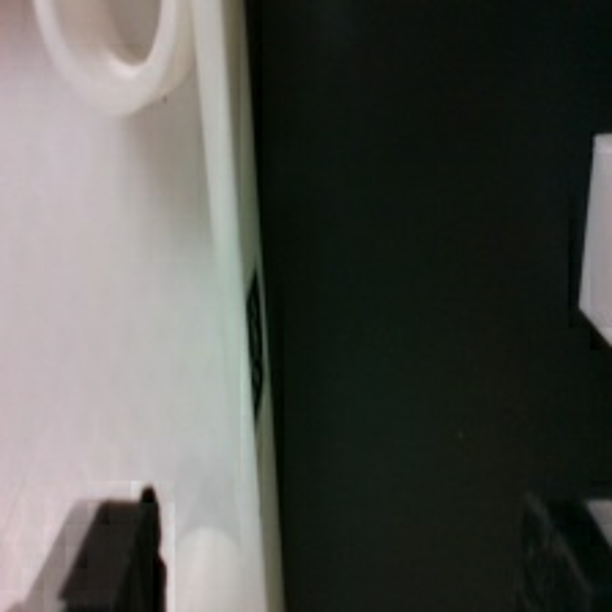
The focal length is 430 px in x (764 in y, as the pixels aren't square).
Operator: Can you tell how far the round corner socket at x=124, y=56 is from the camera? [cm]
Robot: 11.9 cm
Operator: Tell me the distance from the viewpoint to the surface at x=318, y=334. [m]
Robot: 0.139 m
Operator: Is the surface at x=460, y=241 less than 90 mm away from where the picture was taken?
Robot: no
